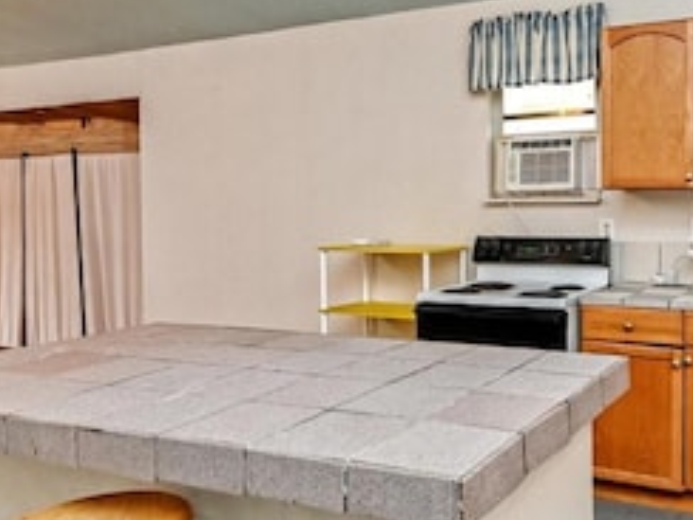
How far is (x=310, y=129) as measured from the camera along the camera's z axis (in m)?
4.54

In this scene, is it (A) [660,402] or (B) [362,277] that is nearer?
(A) [660,402]

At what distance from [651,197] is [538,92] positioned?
86 cm

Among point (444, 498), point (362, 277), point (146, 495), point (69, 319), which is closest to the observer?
point (444, 498)

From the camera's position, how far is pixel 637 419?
2.70 m

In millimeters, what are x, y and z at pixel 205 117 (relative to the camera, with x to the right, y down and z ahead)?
(-821, -950, 5083)

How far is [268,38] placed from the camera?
15.4 ft

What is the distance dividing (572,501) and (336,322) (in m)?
2.92

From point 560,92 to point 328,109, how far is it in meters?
1.52

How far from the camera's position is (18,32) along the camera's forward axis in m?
5.60

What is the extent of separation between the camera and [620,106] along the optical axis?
9.60 ft

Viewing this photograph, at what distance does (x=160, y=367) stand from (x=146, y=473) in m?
0.54

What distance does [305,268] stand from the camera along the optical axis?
466cm

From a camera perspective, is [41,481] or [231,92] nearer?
[41,481]

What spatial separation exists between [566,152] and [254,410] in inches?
99.1

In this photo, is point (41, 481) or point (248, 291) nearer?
point (41, 481)

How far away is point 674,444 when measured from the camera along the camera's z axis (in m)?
2.61

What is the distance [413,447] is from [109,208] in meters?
5.94

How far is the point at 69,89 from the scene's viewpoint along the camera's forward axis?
19.7 ft

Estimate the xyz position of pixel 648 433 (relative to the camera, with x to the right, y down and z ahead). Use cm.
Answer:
(124, 72, 268)

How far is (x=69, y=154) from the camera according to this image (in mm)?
6939

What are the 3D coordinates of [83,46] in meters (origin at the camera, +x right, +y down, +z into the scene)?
(-1.68, -1.51, 5.63)

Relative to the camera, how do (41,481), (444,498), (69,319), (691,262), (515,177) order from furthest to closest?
(69,319), (515,177), (691,262), (41,481), (444,498)
